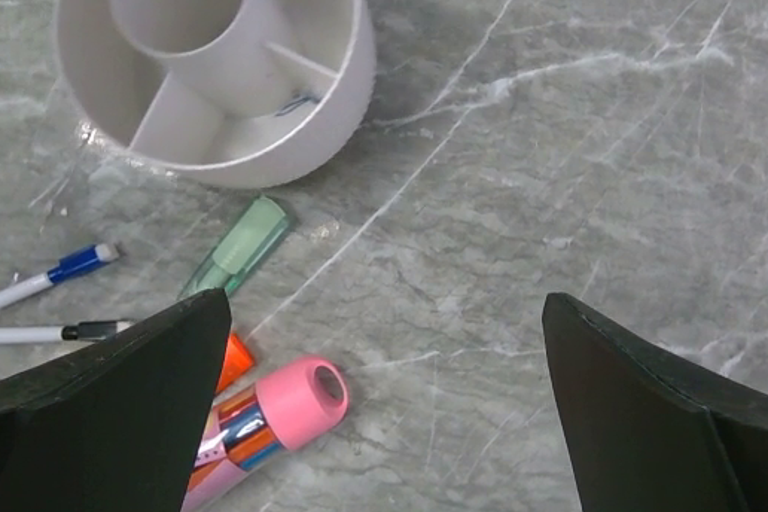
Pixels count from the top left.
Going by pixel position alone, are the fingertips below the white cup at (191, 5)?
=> Yes.
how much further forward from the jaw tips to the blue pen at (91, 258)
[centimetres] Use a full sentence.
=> Counting only the direction the gripper points, the blue pen at (91, 258) is ahead of the jaw tips by 12.6 centimetres.
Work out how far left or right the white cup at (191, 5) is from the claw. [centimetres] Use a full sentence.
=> The lateral offset of the white cup at (191, 5) from the gripper fingertips is 10.2 centimetres to the left.
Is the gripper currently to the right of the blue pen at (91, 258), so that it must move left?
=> Yes
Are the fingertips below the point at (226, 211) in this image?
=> Yes.
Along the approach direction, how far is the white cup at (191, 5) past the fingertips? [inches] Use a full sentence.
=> The approach depth from the fingertips to the white cup at (191, 5) is about 7.5 inches.
